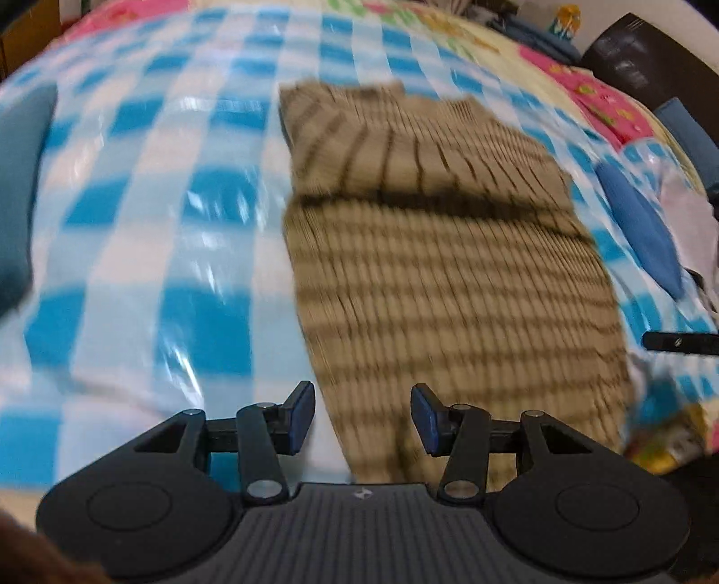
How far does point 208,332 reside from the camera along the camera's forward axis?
174mm

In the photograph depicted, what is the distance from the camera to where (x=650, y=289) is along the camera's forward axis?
29.3 cm

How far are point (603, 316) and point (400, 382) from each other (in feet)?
0.79

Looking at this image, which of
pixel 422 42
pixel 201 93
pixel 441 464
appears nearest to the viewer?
pixel 441 464

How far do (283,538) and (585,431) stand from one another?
0.822ft

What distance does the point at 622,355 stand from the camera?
25.5cm

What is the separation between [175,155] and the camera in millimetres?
225

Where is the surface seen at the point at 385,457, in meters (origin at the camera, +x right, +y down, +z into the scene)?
(0.012, 0.079, 0.170)

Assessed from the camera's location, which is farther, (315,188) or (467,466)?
(315,188)

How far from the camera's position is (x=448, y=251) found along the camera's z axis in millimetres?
257

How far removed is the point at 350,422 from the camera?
0.570 ft

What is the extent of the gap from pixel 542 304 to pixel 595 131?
2.432ft

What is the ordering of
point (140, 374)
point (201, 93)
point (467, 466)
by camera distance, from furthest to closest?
point (201, 93), point (140, 374), point (467, 466)

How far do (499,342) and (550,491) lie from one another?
0.18 m

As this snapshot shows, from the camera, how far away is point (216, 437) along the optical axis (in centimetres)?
9.0

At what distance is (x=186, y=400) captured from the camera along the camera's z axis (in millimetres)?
148

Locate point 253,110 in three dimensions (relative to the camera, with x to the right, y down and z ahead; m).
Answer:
(-0.106, -0.194, 0.269)

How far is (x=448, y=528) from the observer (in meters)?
0.05

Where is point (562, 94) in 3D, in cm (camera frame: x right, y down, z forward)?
(59.8, -65.1, 70.8)

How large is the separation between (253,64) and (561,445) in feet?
1.49

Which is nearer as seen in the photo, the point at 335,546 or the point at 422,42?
the point at 335,546

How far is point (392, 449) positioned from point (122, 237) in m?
0.22

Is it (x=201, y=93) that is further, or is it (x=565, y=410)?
(x=201, y=93)
